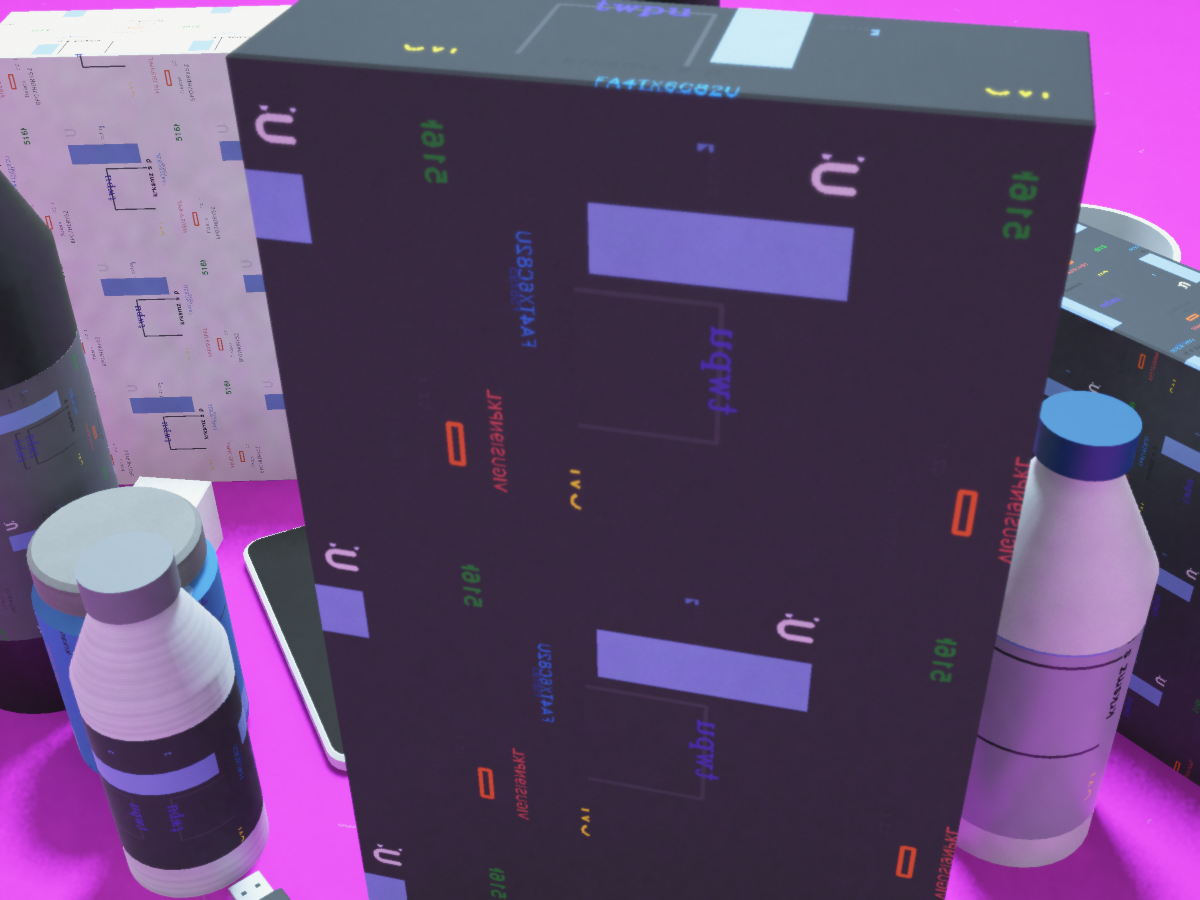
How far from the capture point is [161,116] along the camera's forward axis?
1.946 feet

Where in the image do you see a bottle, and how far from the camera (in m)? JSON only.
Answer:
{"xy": [1062, 638], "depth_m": 0.444}

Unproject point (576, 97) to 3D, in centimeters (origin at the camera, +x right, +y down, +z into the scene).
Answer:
(-0.5, -7.3, 29.8)

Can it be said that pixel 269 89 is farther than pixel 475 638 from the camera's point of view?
No

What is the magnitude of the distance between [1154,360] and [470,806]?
0.881 ft

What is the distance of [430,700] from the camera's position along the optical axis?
16.36 inches

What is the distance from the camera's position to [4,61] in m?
0.578

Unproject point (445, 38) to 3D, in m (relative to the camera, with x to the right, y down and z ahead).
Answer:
(-0.034, -0.092, 0.318)

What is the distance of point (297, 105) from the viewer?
315 millimetres

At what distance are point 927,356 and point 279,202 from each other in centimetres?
15.1

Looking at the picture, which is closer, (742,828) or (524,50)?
(524,50)

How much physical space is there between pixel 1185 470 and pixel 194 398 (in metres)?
0.434

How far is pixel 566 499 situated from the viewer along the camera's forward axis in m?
0.360

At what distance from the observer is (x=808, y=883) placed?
1.378 ft

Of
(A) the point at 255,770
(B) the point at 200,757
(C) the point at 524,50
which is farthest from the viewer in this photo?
(A) the point at 255,770

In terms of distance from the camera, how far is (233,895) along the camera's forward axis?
19.48 inches

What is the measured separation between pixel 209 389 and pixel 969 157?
1.526 feet

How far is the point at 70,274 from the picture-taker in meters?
0.634
